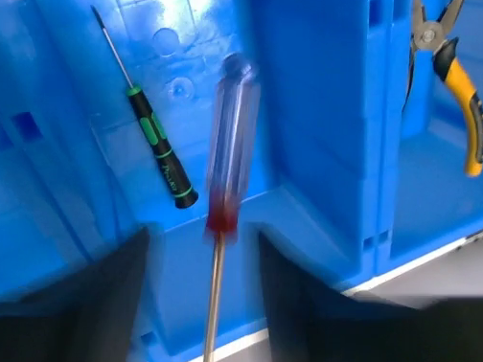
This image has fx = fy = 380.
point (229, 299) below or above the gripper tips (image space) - below
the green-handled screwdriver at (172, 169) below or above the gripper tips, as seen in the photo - above
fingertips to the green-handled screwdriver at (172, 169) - 4.4 inches
